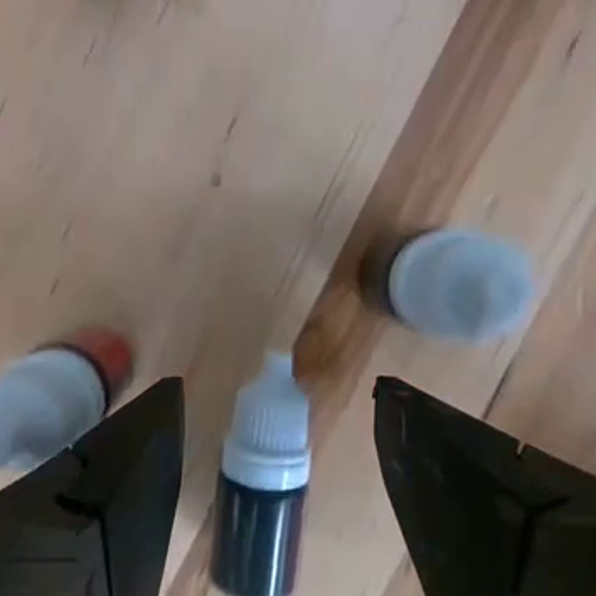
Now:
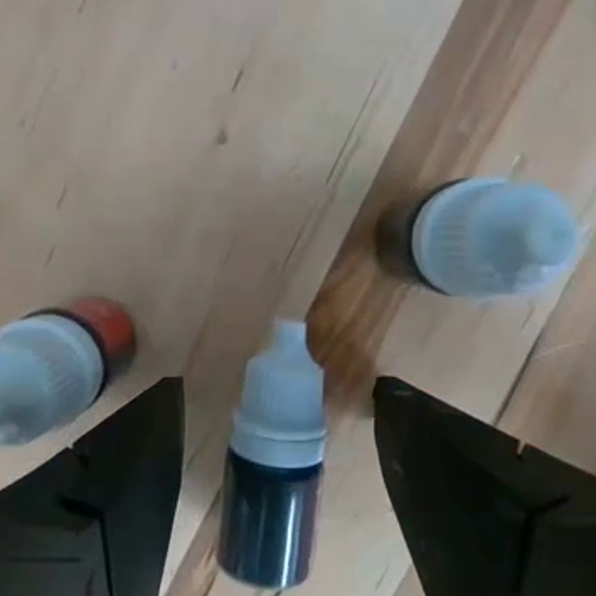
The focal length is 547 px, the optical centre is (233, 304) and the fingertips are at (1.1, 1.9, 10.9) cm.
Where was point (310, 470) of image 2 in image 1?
[295, 492]
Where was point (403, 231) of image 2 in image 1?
[381, 273]
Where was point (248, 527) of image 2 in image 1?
[236, 545]
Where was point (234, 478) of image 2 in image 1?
[224, 500]
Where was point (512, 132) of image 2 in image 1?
[485, 175]
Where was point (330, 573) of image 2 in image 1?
[314, 587]
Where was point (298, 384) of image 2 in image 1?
[284, 413]
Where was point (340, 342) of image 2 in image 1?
[325, 371]
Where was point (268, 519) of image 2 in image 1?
[256, 536]
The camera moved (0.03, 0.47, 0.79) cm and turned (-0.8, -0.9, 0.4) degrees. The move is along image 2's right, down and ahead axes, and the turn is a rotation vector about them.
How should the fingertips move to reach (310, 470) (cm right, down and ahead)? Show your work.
Same point in image 1: (295, 492)
Lens distortion: small, but the shift is too small to rely on once the turn is undone
Depth ~ 9.8 cm
Right of the camera = (x - centre x) * depth / focal length = (310 - 233) * 9.8 / 547 = 1.4 cm
Down from the camera = (y - centre y) * depth / focal length = (470 - 304) * 9.8 / 547 = 3.0 cm
Offset = (right, down, depth) - fingertips = (1.4, 3.0, 9.8) - (1.1, 1.9, 10.9) = (0.3, 1.1, -1.1) cm
If I closed now, would that point be between the fingertips? yes
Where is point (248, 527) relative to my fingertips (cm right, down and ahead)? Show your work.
Same point in image 1: (236, 545)
Lens distortion: small
With the camera's turn undone = (236, 545) rotated by (0.8, 0.9, -0.4) degrees = (246, 536)
Disparity in y = 536 - 527 = 9 px, too small to triangulate
Depth ~ 9.9 cm
Right of the camera = (x - centre x) * depth / focal length = (248 - 233) * 9.9 / 547 = 0.3 cm
Down from the camera = (y - centre y) * depth / focal length = (527 - 304) * 9.9 / 547 = 4.0 cm
Offset = (right, down, depth) - fingertips = (0.3, 4.0, 9.9) - (1.1, 1.9, 10.9) = (-0.8, 2.1, -1.0) cm
If I closed now, would that point be between the fingertips? maybe
